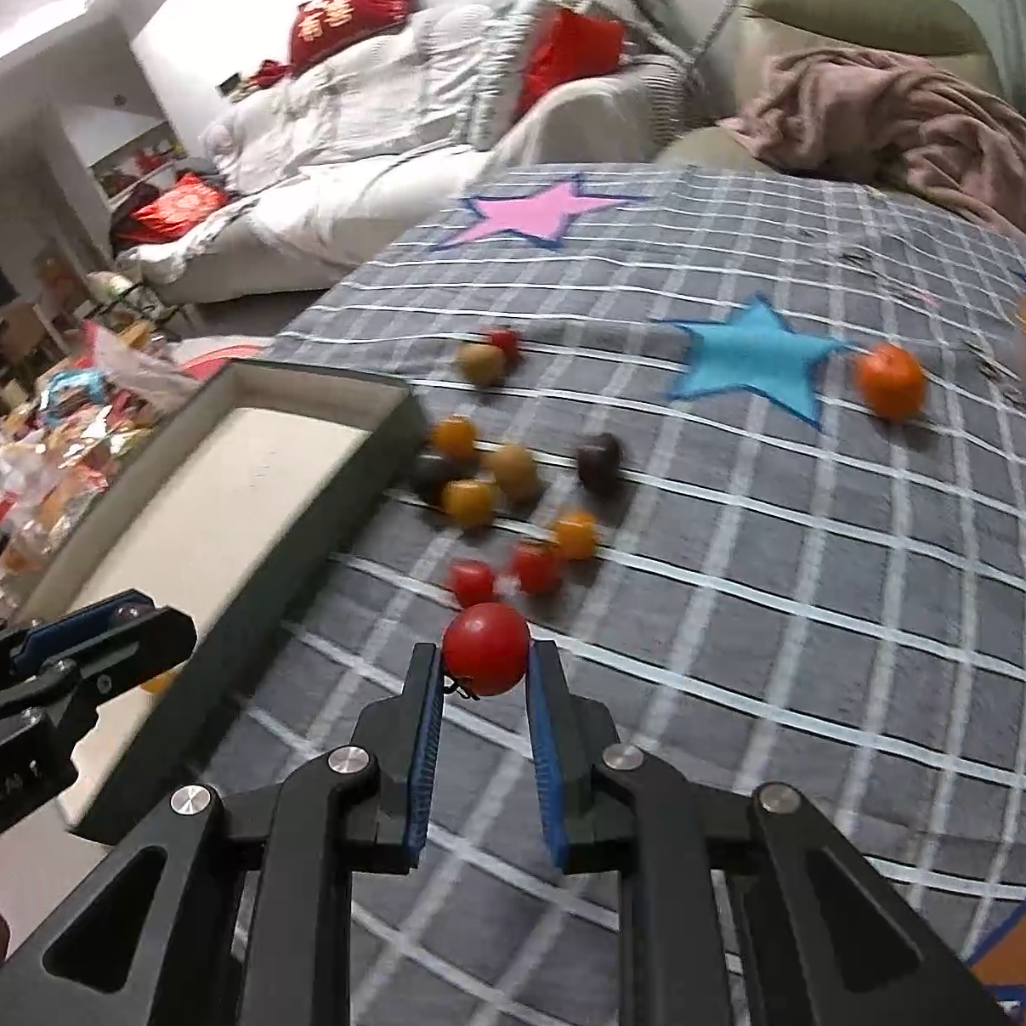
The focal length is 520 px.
Please check if the red cherry tomato at (x=486, y=644)'s width goes beyond 1 cm.
(a) No (b) Yes
Answer: (b)
What's nearer the camera in this picture, the dark fruit at (x=600, y=452) or the red cherry tomato at (x=486, y=644)?
(a) the red cherry tomato (b) the dark fruit
Answer: (a)
Say how far the dark fruit at (x=600, y=452) is from the red cherry tomato at (x=486, y=644).
(a) 8.1 cm (b) 12.9 cm
Answer: (b)
